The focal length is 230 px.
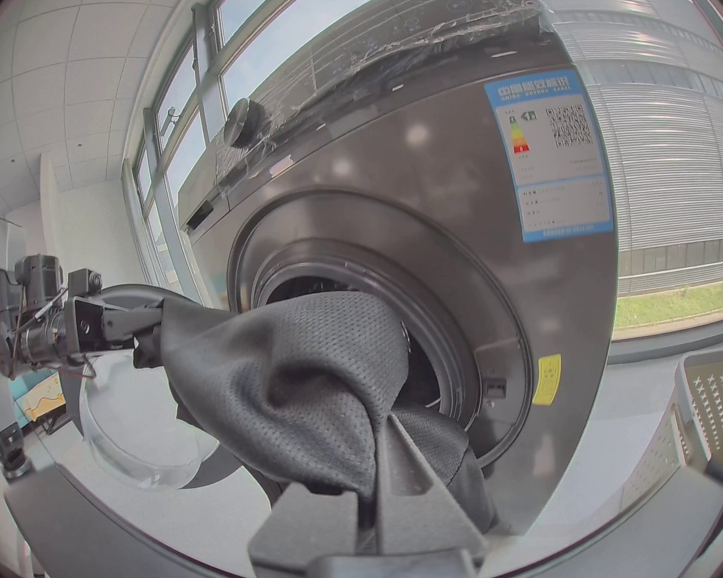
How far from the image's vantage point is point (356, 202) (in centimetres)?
18.4

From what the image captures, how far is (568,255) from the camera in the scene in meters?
0.117

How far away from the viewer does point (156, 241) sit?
7.743 feet

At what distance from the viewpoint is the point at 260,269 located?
296mm

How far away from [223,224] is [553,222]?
37.1 centimetres

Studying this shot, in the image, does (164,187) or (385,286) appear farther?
(164,187)

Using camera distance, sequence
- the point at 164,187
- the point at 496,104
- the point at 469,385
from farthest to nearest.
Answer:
1. the point at 164,187
2. the point at 469,385
3. the point at 496,104

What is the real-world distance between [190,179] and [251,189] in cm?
20.3

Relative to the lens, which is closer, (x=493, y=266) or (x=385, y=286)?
(x=493, y=266)

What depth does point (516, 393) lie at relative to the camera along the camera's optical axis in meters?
0.172

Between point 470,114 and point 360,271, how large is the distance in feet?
0.507

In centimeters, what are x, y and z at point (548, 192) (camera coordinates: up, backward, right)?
(6.1, -11.1, 11.9)

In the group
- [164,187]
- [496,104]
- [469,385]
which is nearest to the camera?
[496,104]

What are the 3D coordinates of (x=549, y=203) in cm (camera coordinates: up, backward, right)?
(5.5, -11.3, 12.0)

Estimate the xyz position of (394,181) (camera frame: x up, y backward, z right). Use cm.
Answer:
(8.1, -15.9, 2.5)

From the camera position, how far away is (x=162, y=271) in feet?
7.987

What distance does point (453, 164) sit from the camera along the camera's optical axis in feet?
0.442

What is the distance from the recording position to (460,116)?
0.390 feet

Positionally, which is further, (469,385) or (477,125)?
(469,385)

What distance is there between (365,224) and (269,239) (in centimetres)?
13.8

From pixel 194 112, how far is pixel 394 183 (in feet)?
7.140

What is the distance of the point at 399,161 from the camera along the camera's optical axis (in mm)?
151

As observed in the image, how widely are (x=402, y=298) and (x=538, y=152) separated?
153mm
